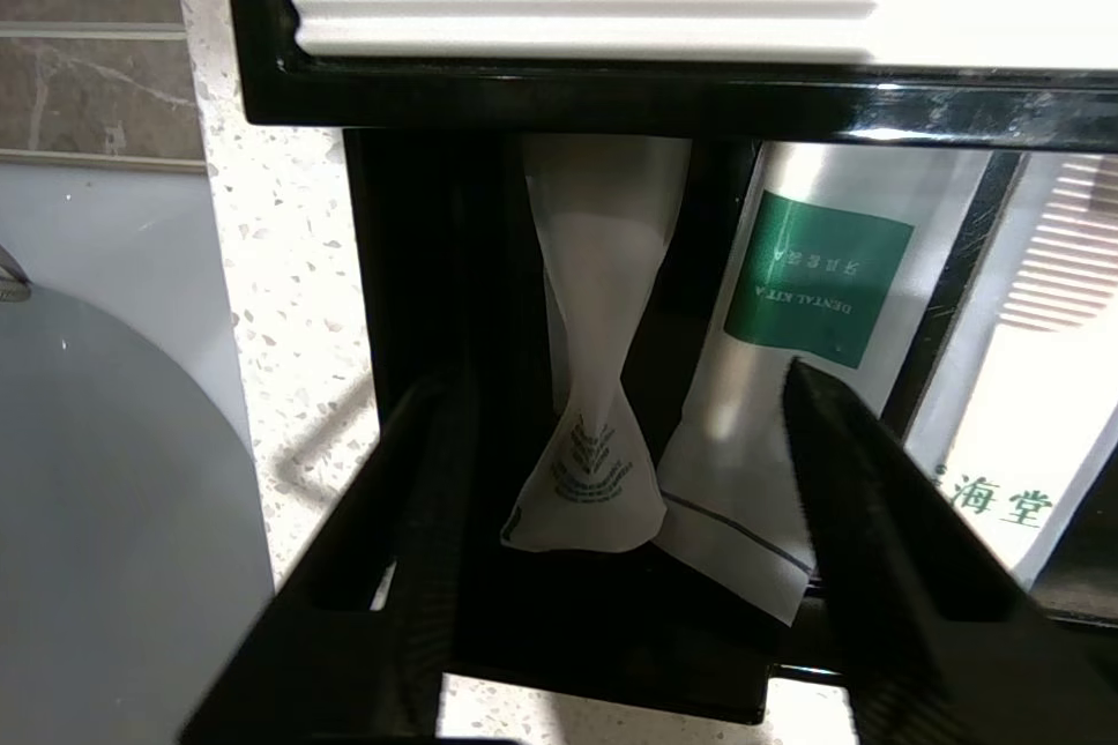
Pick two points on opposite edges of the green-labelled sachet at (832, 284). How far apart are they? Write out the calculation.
True size ≈ 2.7 cm
Edge pixels: (742, 260), (885, 298)
Size in pixels = √((885 − 742)² + (298 − 260)²) = 148 px
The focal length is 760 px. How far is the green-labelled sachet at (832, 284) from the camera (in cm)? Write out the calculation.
Distance = focal length × true size / size in pixels = 760 × 2.7 / 148 = 13.9 cm
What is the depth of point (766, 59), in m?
0.097
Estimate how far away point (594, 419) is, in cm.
15.9
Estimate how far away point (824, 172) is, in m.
0.133
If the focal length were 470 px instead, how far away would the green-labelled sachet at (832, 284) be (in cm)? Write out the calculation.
Distance = focal length × true size / size in pixels = 470 × 2.7 / 148 = 8.6 cm
